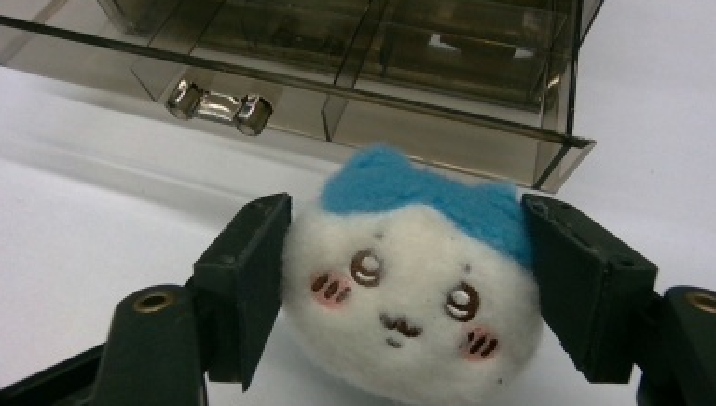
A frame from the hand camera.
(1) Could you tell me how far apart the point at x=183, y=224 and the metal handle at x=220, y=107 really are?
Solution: 6.0 cm
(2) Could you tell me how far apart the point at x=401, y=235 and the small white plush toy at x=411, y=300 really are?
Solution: 1.1 cm
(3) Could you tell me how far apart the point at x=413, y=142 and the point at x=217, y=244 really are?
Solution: 7.8 cm
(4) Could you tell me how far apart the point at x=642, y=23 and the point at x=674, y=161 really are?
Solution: 9.8 cm
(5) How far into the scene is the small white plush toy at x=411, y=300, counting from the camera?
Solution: 7.0 cm
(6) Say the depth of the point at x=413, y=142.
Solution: 13.1 cm
